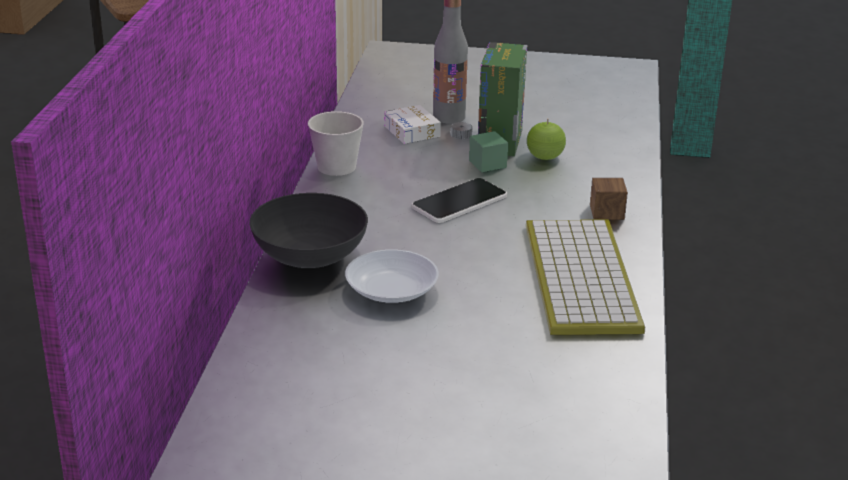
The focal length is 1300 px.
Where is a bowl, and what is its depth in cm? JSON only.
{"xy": [391, 275], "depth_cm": 189.3}
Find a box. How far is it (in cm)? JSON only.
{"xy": [412, 124], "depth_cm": 228.5}
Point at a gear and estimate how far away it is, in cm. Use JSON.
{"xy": [461, 130], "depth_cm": 229.8}
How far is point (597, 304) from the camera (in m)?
1.810
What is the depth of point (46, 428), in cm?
267.5
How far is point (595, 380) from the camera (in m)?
1.684
